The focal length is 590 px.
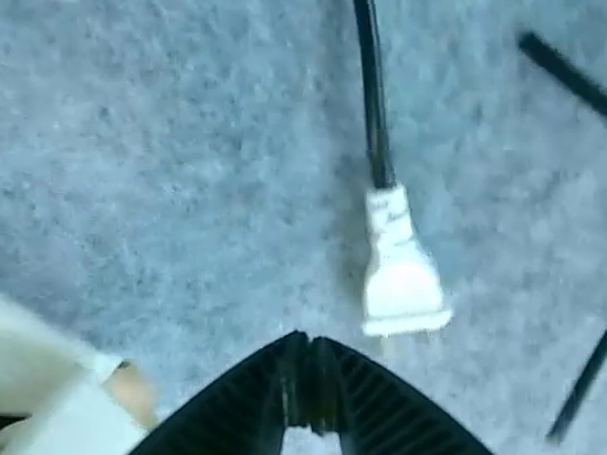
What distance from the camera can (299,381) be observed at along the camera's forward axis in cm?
11.6

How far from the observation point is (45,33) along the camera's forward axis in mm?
143

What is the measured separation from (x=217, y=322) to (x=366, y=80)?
8.5 cm

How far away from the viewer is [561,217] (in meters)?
0.14

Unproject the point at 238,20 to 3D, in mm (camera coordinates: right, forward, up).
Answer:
(-14, 133, 46)

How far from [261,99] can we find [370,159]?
2.9cm

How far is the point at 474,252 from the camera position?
15.1 cm

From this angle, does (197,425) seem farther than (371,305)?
No

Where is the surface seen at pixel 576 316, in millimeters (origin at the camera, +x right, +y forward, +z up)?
(74, 155, -24)

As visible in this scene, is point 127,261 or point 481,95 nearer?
point 481,95

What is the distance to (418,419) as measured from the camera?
0.317 feet

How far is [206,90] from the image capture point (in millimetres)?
142

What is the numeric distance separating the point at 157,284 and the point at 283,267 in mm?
37

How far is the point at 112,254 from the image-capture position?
170mm

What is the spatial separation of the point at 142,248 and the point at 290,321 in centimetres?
4.6

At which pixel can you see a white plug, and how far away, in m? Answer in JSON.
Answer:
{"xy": [401, 279], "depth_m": 0.148}

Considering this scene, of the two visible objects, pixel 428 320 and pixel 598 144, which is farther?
pixel 428 320

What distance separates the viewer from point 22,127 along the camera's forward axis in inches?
6.13
